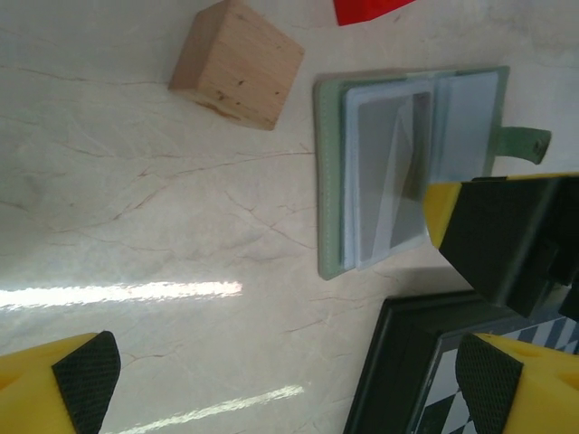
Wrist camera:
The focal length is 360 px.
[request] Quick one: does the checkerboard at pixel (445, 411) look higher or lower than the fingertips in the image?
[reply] lower
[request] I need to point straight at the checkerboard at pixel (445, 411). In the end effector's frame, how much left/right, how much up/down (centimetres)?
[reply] 11.6 centimetres right / 16.5 centimetres down
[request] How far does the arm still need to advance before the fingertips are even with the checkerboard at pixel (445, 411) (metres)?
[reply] 0.099 metres
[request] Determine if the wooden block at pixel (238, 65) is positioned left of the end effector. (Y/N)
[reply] Y
